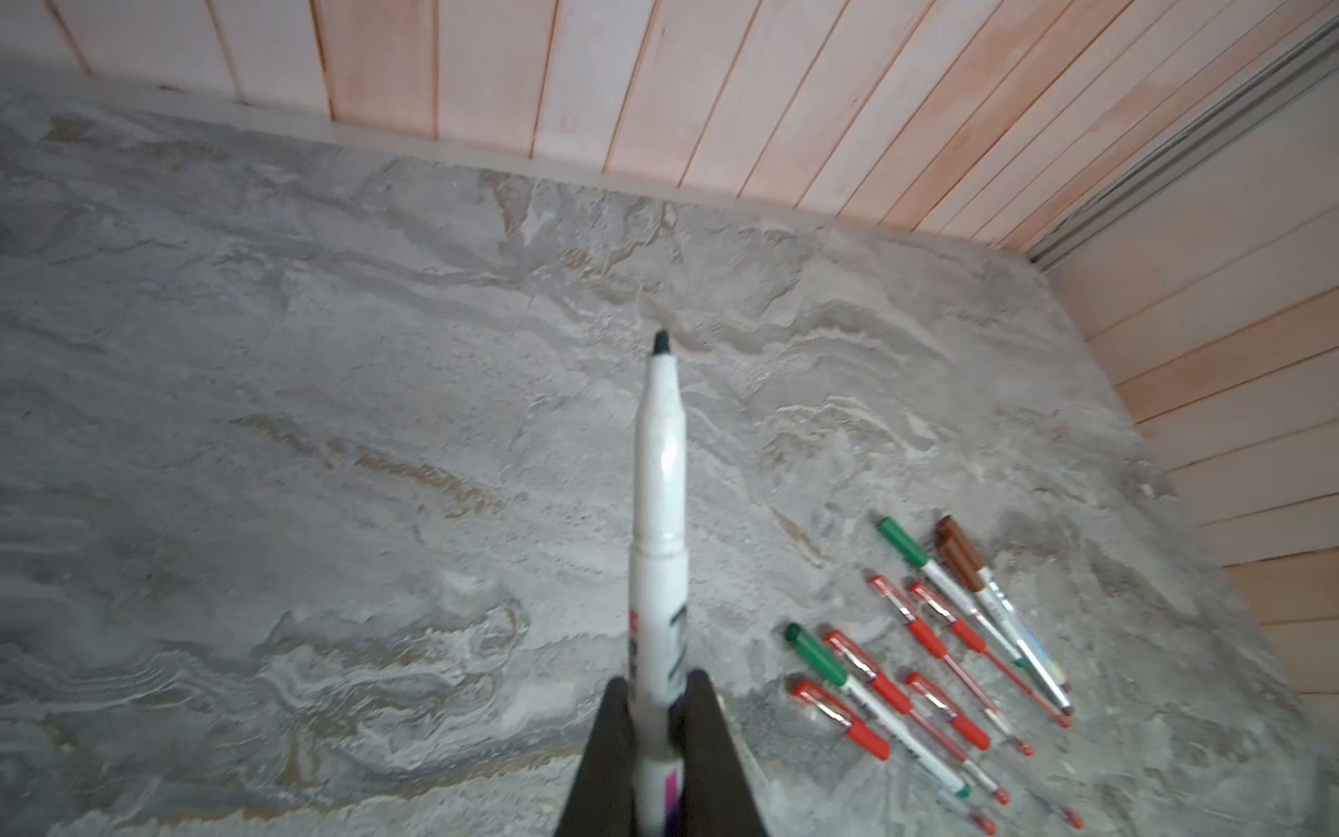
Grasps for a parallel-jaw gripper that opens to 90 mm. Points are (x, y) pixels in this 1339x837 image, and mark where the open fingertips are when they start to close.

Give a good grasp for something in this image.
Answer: [[867, 737], [879, 686]]

